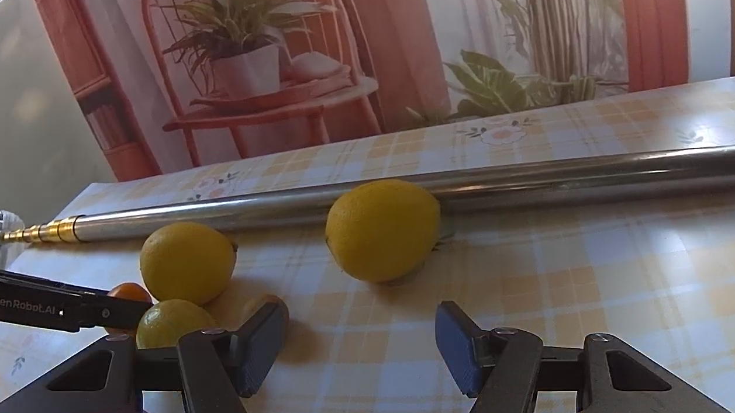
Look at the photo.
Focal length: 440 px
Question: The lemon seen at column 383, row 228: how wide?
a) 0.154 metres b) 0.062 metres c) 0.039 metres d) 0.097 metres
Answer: b)

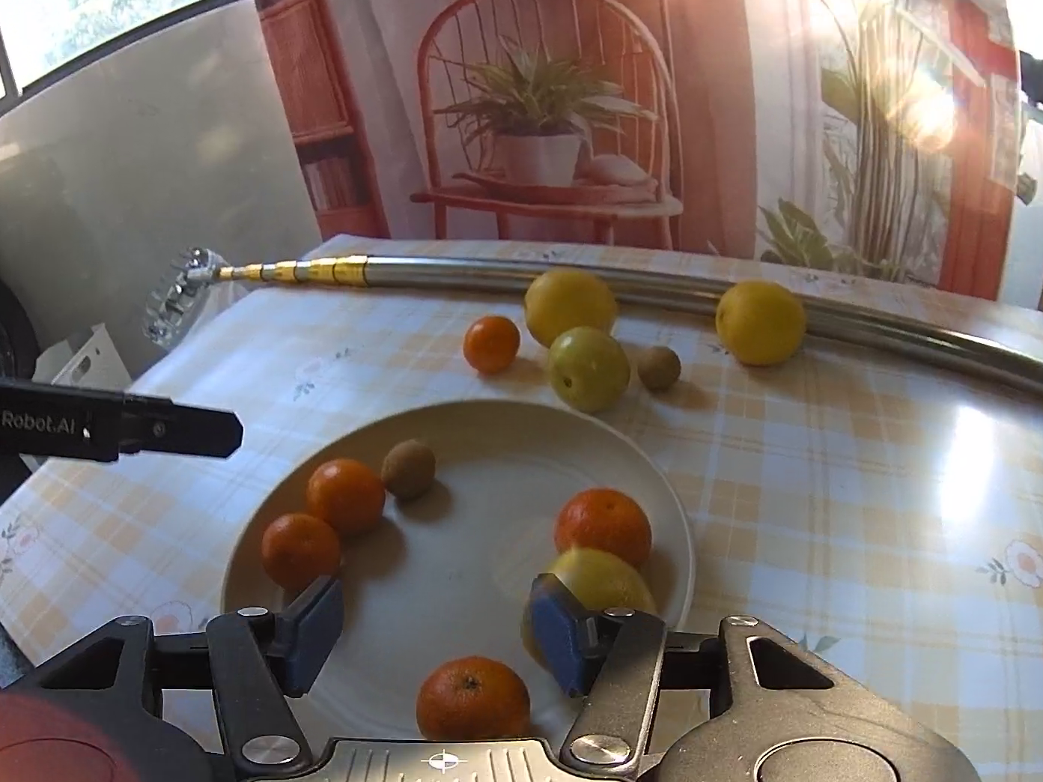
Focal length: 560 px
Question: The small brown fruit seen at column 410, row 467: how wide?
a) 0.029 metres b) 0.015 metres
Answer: a)

